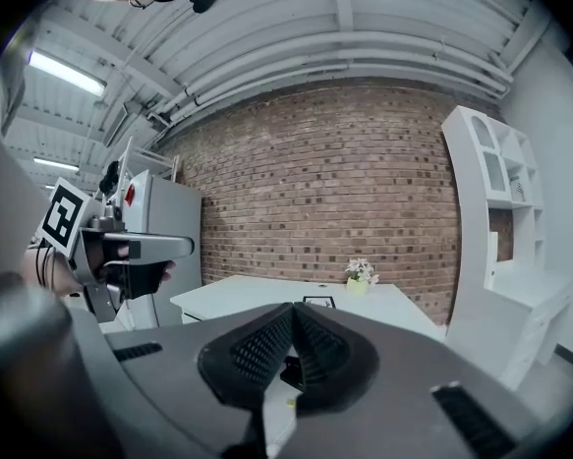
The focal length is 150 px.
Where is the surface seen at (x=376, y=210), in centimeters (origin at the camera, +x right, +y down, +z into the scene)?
(60.9, -12.8, 89.4)

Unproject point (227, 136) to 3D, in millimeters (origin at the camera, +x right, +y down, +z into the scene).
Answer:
(-617, -964, 1333)

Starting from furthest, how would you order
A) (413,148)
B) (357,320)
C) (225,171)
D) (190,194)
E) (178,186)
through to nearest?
(225,171) > (190,194) > (178,186) > (413,148) > (357,320)

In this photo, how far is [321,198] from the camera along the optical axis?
3.341ft

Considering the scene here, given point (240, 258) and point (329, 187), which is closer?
point (329, 187)

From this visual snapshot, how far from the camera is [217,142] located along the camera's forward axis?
137.3cm

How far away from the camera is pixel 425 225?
30.61 inches

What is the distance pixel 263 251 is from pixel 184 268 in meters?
0.705

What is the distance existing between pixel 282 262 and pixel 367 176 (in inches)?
34.56

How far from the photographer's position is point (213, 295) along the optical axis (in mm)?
739

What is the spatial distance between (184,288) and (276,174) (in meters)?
1.221

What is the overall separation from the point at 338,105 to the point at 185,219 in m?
1.621

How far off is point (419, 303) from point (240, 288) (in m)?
1.248

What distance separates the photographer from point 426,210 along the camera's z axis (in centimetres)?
77.7

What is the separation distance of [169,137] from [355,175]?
2649mm

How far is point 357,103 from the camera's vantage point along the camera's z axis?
942 millimetres

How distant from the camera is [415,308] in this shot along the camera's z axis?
1.569 ft

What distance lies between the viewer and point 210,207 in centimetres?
134.5

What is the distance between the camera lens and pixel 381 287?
78.6 cm

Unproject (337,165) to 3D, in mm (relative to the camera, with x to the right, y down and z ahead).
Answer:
(368, -466, 987)

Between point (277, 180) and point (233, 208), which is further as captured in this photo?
point (233, 208)

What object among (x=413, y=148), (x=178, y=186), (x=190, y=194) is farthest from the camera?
(x=190, y=194)

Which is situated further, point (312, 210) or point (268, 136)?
point (268, 136)
